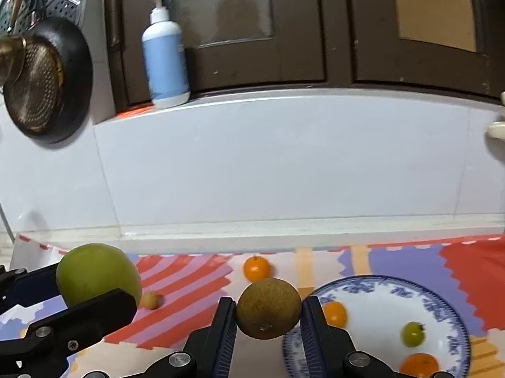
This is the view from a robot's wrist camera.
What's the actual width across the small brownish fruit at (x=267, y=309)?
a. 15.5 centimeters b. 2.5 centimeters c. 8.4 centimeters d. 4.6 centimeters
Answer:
b.
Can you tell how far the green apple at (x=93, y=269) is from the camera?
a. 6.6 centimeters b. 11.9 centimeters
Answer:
b.
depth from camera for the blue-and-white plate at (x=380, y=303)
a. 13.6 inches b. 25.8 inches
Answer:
a.
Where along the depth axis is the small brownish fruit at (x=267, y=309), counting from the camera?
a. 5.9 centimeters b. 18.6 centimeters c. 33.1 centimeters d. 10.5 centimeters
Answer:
d.
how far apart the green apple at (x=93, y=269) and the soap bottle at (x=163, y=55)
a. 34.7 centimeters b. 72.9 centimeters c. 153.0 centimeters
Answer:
a.
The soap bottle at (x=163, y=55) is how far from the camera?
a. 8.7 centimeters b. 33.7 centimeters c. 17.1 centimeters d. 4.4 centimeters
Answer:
b.
